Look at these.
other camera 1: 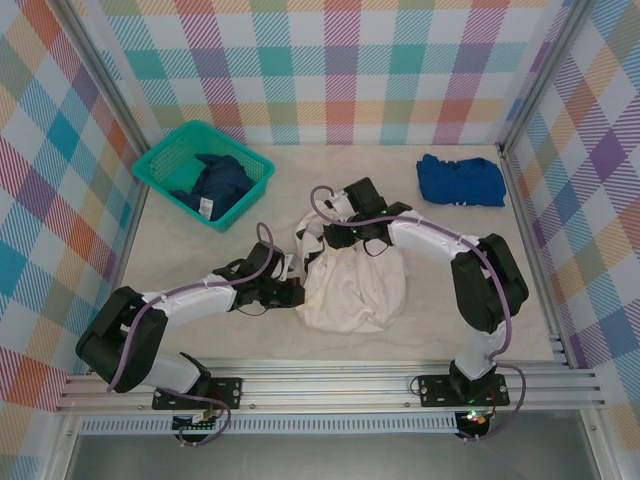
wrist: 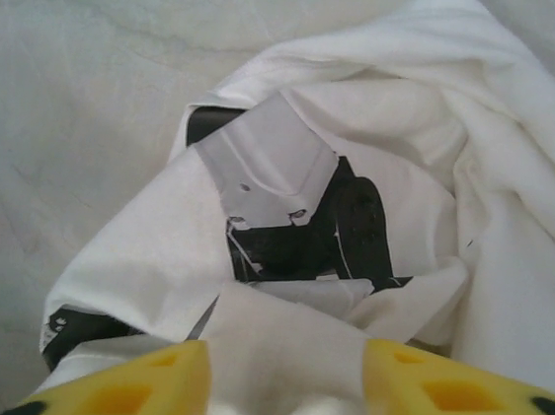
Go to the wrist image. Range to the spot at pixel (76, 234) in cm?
21.0

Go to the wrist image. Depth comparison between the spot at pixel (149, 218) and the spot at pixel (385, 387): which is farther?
spot at pixel (149, 218)

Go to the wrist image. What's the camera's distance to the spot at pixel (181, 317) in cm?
13.6

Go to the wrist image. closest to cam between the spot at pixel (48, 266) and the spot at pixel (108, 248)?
spot at pixel (108, 248)

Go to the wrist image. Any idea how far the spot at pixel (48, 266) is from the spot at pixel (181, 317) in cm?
11.7

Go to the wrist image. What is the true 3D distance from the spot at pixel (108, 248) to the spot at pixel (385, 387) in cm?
10.7

